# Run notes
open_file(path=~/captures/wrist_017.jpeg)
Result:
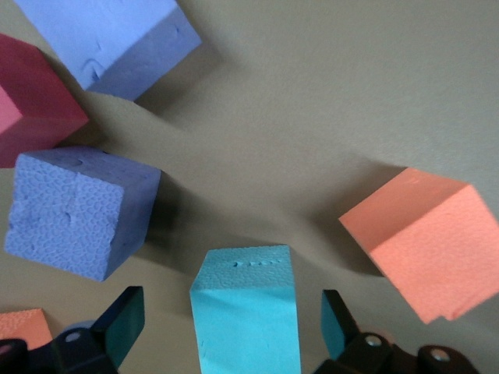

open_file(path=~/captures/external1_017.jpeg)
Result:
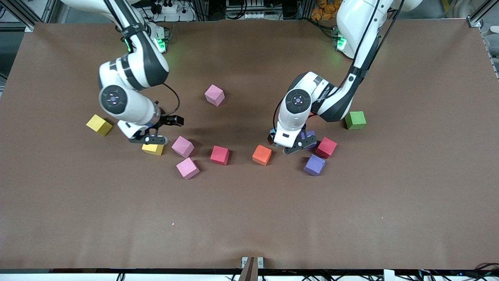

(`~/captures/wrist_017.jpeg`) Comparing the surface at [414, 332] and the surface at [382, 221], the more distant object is the surface at [414, 332].
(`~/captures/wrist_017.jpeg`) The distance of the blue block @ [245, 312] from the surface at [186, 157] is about 11.0 centimeters.
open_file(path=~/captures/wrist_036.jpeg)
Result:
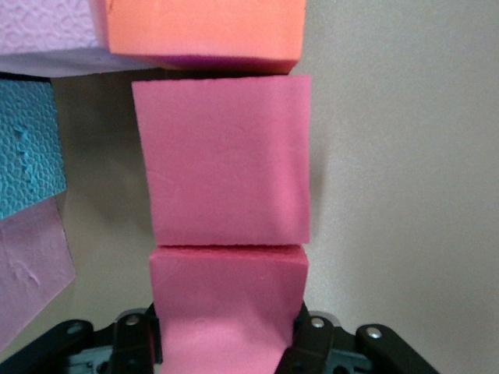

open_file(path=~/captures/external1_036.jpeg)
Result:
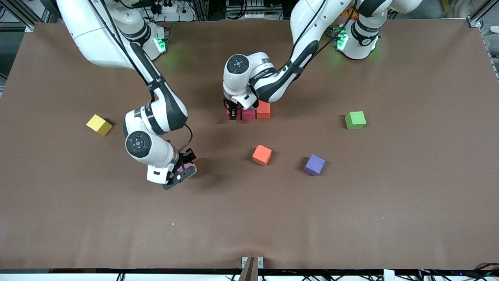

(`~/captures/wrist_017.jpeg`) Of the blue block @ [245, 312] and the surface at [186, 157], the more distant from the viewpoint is the surface at [186, 157].
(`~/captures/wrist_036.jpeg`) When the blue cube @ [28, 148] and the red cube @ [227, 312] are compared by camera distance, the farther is the blue cube.
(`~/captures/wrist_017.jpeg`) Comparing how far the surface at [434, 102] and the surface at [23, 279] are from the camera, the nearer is the surface at [434, 102].
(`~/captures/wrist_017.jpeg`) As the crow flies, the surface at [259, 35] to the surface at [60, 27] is 11.0 centimeters.
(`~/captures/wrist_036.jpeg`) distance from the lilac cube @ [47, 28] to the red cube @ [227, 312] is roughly 11.4 centimeters
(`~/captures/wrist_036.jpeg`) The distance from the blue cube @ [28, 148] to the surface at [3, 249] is 5.0 centimeters.
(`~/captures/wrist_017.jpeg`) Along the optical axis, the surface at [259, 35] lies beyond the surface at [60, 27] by 5.1 centimeters.
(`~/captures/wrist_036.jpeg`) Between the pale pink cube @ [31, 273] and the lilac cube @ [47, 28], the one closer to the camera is the lilac cube.
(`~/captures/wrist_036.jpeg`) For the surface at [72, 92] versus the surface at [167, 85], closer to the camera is the surface at [167, 85].
